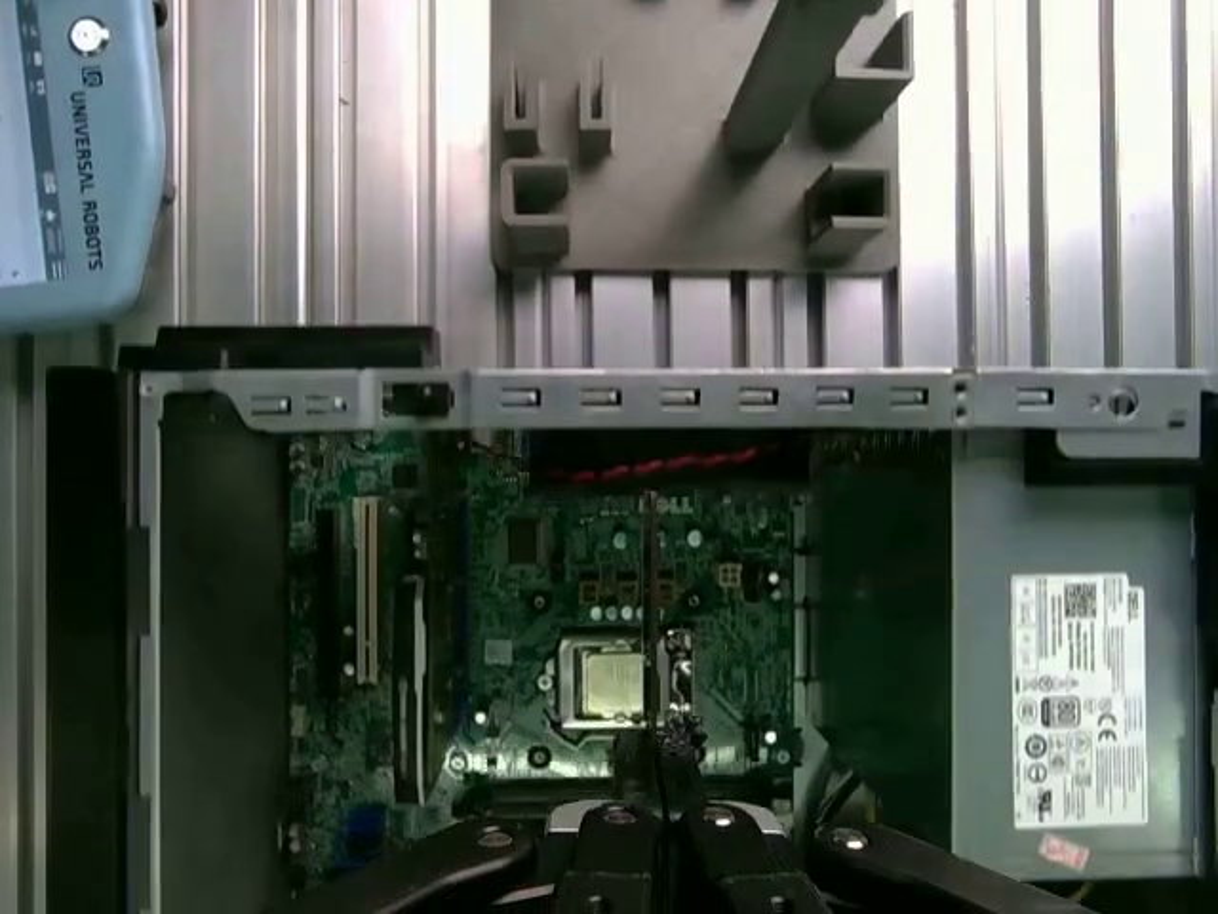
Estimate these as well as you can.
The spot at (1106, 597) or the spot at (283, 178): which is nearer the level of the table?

the spot at (283, 178)

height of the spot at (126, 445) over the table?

16.7 centimeters

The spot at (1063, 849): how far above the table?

15.5 centimeters

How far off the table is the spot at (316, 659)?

2.0 centimeters

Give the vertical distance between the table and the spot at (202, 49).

0.0 centimeters

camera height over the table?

37.9 centimeters

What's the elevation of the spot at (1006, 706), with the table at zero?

15.4 centimeters

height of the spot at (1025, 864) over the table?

15.4 centimeters

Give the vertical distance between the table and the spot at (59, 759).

17.0 centimeters

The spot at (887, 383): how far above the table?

16.9 centimeters

